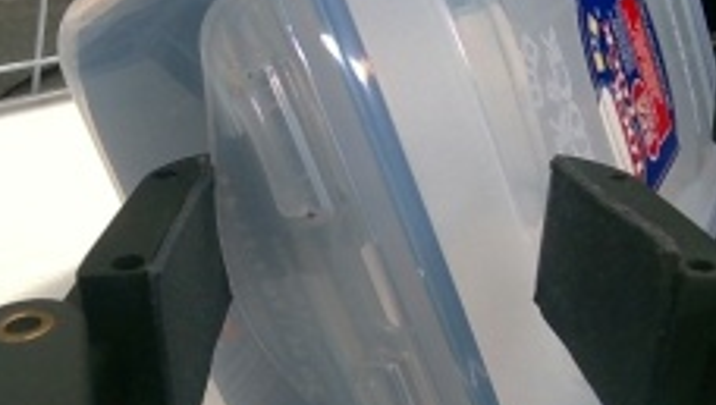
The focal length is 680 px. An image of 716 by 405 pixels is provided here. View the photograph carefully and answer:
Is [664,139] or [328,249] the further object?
[664,139]

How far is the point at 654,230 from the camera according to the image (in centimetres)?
8.9

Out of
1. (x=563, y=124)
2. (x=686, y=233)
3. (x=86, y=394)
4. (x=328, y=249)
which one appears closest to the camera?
(x=86, y=394)

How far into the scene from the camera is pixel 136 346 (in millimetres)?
82

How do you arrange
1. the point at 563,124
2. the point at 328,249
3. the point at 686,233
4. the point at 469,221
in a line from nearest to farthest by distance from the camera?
1. the point at 686,233
2. the point at 328,249
3. the point at 469,221
4. the point at 563,124

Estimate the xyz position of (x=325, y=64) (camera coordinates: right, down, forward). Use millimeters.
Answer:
(-5, -19, 97)

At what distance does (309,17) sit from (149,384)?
2.10 inches

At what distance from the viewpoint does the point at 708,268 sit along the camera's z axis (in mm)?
83

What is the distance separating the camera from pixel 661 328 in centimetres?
8.4

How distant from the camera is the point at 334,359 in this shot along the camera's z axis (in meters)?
0.128

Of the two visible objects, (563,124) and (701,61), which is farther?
(701,61)

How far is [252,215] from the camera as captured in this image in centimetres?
12.5

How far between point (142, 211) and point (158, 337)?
0.022m

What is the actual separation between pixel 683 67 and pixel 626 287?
0.546 ft

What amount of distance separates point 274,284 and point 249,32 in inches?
1.94

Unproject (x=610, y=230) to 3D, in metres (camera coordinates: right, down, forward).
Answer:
(0.035, 0.004, 0.096)

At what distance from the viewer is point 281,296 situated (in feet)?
0.429

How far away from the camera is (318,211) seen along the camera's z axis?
0.109 metres

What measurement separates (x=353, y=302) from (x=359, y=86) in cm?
3.8

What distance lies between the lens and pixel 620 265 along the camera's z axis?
0.307 feet

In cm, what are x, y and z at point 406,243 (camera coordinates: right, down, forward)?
(0.7, 0.6, 10.0)

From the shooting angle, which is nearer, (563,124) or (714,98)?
(563,124)
